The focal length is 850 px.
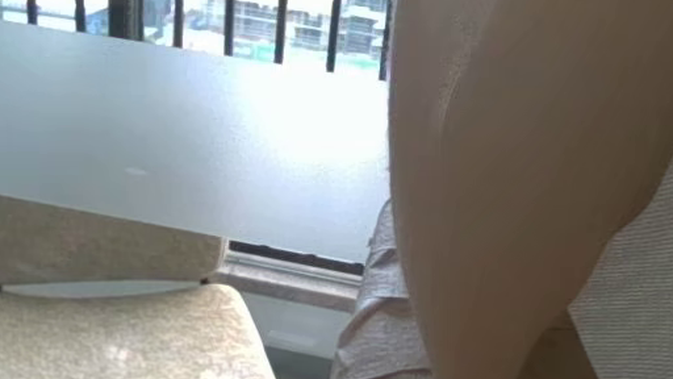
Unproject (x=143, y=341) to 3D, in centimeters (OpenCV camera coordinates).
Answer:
(-34.3, 27.9, 155.4)

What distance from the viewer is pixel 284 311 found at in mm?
1860

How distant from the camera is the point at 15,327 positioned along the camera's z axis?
1578 mm

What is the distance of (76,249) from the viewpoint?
1603 mm

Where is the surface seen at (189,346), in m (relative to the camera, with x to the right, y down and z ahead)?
(-0.258, 0.286, 1.539)

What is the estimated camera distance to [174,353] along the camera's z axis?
59.90 inches

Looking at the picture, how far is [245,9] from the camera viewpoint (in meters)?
1.881

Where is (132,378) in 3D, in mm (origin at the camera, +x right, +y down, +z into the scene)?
(-342, 324, 1454)

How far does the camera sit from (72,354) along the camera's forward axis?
59.57 inches

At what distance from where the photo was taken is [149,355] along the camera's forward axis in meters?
1.512

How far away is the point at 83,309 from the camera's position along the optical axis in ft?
5.337

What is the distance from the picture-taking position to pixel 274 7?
6.098 feet
